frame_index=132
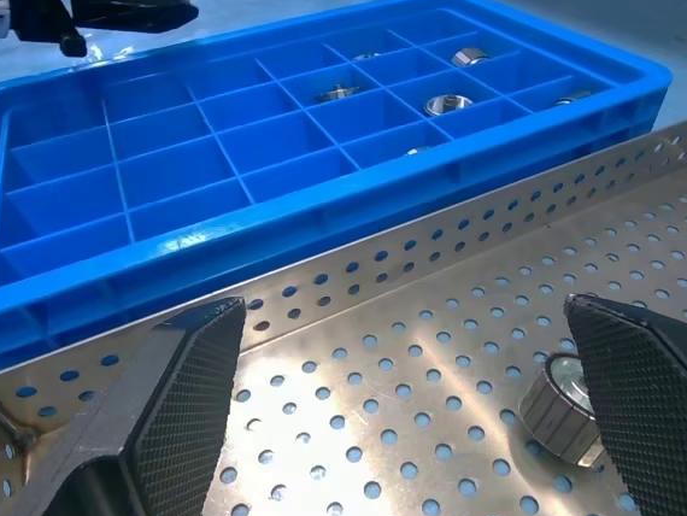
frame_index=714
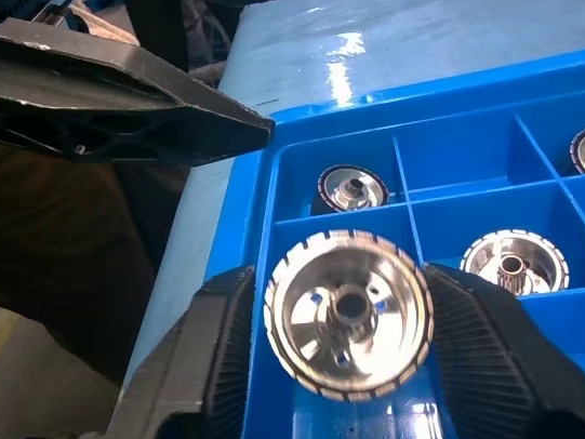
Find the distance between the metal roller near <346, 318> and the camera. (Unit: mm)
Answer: 101 mm.
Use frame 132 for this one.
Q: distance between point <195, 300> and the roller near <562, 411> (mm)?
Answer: 155 mm.
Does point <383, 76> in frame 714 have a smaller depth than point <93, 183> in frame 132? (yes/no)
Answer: No.
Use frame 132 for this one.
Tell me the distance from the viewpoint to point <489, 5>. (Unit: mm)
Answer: 403 mm.
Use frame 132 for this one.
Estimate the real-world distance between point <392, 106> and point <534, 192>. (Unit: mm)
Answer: 125 mm.
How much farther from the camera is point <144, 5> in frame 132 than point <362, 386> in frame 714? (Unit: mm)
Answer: 220 mm.
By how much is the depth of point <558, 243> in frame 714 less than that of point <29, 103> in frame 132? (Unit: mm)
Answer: 171 mm.
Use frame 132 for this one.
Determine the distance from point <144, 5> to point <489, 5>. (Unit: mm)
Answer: 277 mm.
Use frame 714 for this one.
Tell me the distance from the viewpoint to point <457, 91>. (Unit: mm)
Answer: 194 mm.
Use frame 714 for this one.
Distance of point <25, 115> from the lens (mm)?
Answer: 83 mm.
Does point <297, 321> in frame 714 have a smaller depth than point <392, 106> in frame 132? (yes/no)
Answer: Yes.
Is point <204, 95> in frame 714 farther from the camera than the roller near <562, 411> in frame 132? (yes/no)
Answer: No.
